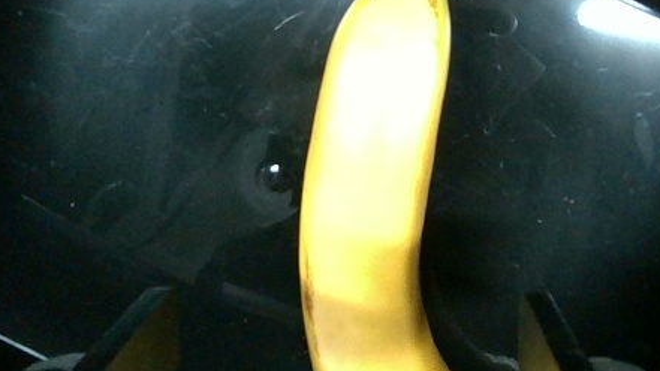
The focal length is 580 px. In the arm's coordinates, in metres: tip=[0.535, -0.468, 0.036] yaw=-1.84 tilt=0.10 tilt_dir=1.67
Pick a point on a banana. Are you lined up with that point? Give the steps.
Banana: pixel (373, 232)
Spot straight below the gripper: (348, 322)
Error right in the picture ≈ 0.008 m
Error up in the picture ≈ 0.026 m
Picture right, in the arm's axes = (cos(yaw), sin(yaw)) = (cos(-1.84), sin(-1.84)) = (-0.266, -0.964)
Picture up, in the arm's axes = (-sin(yaw), cos(yaw)) = (0.964, -0.266)
Move = error right × picture right + error up × picture up = 0.008 × (-0.266, -0.964) + 0.026 × (0.964, -0.266) = (0.023, -0.015) m
Target = tip + move = (0.535, -0.468) + (0.023, -0.015) = (0.558, -0.483) m
Distance to move = √(0.023² + (-0.015)²) = 0.027 m
Lined up (within 0.02 m)? 0.027 ≥ 0.02, so no
